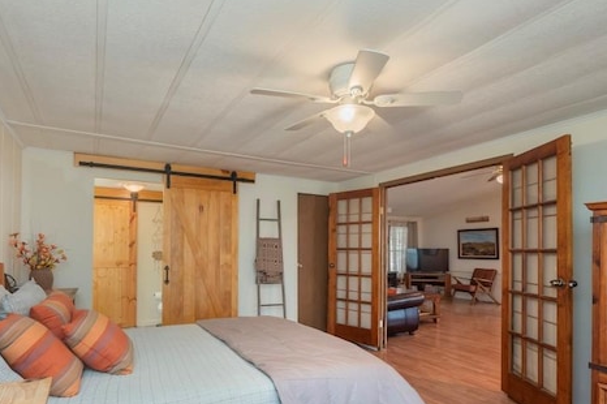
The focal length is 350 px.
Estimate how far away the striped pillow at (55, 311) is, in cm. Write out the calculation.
Edges: (30, 310), (64, 335)
Physical span: about 20.7 cm
Apparent span = sqrt((64 - 30)^2 + (335 - 310)^2) = 42 px
Depth = focal length * physical span / apparent span = 350 * 20.7 / 42 = 172.5 cm
